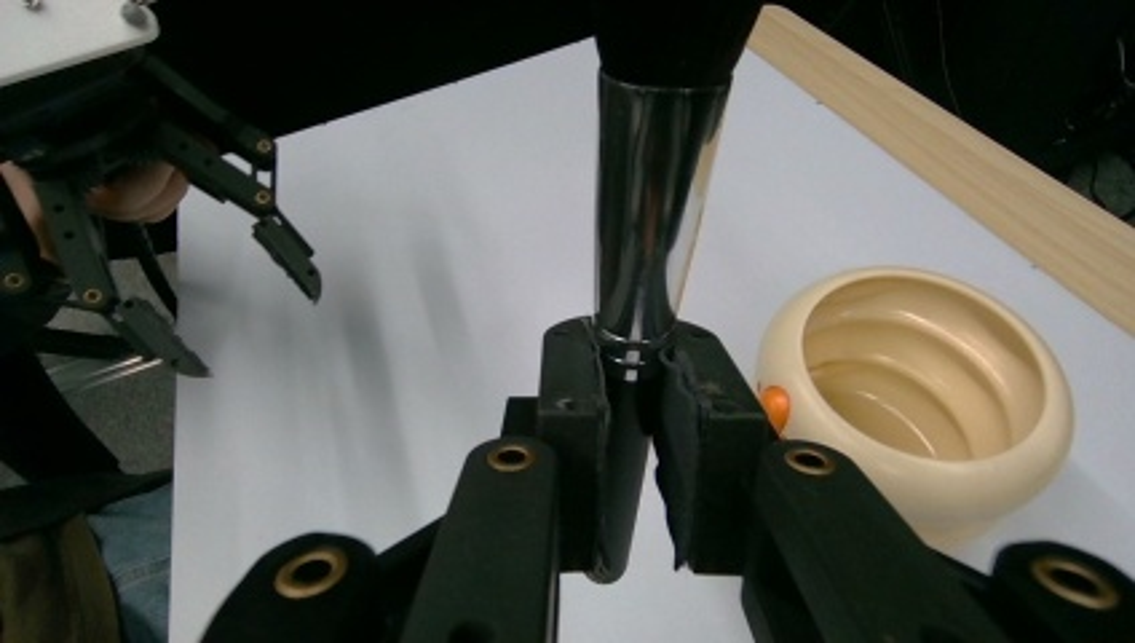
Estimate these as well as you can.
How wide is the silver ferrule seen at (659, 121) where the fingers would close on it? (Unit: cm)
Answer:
1.4
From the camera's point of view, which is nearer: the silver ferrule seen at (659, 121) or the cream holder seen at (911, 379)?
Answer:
silver ferrule
